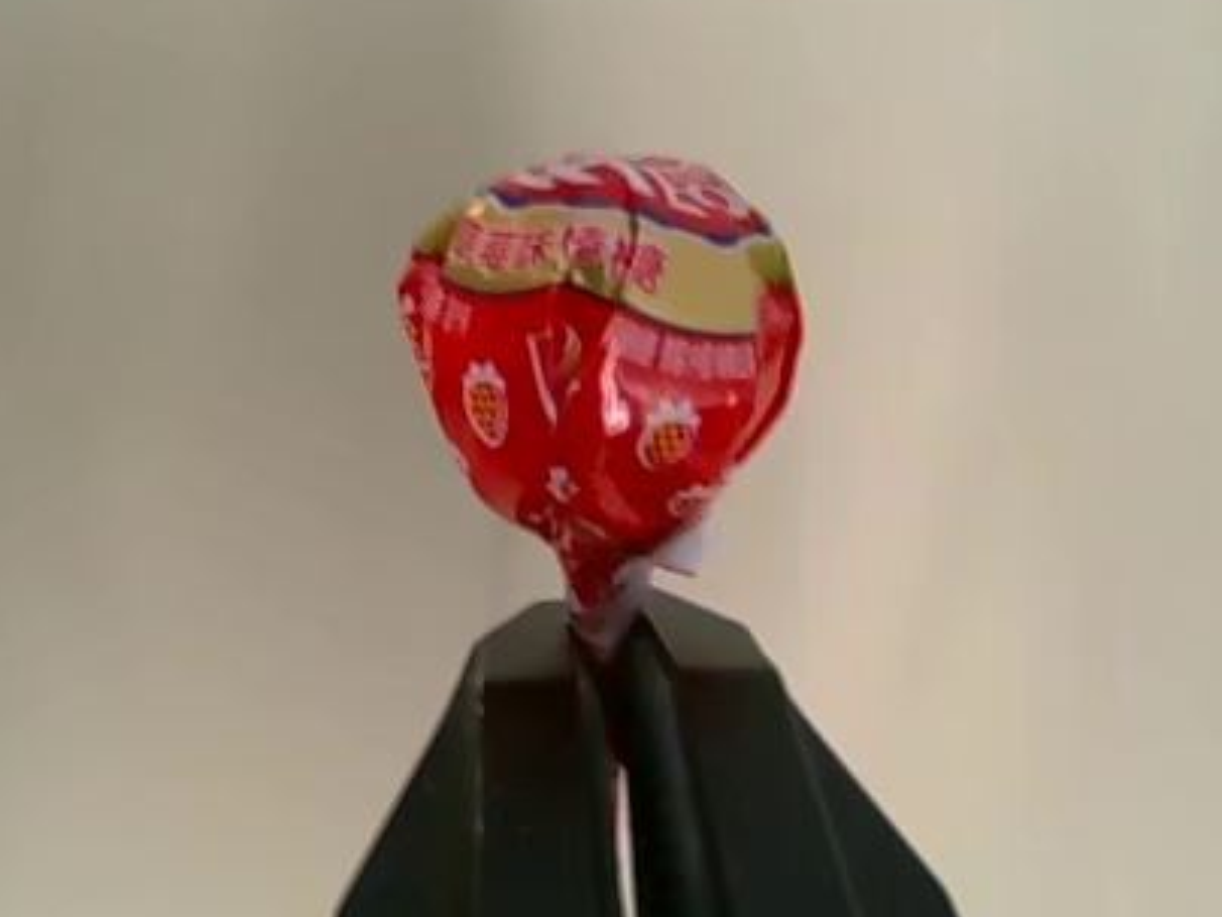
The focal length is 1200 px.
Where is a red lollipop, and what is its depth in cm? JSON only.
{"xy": [603, 340], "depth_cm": 8.1}
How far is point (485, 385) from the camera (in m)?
0.086
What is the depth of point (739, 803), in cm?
6.9
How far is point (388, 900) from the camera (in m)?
0.066
